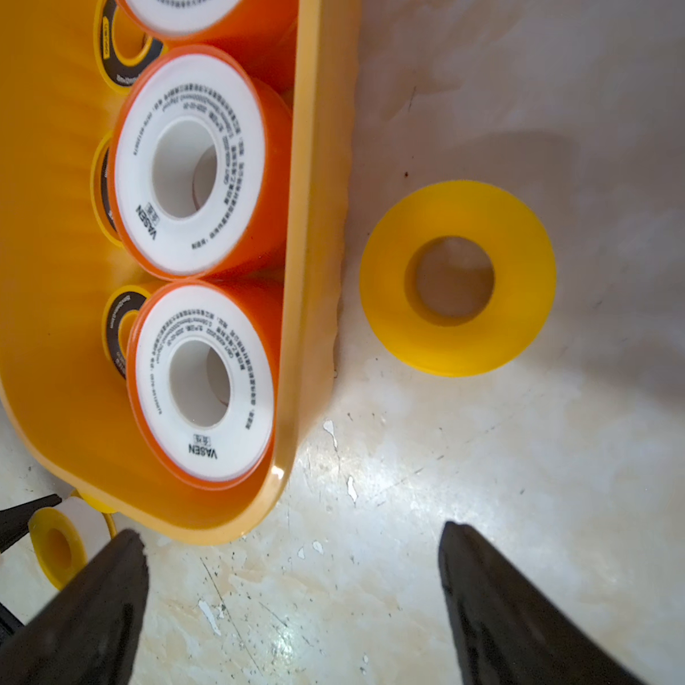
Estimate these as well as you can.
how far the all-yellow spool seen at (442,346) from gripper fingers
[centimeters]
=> About 7.4 centimetres from the all-yellow spool seen at (442,346).
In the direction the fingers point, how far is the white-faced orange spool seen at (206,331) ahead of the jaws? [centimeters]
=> 6.1 centimetres.
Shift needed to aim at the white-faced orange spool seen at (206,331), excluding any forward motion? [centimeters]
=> 3.3 centimetres to the left and 2.6 centimetres up in the tool frame.
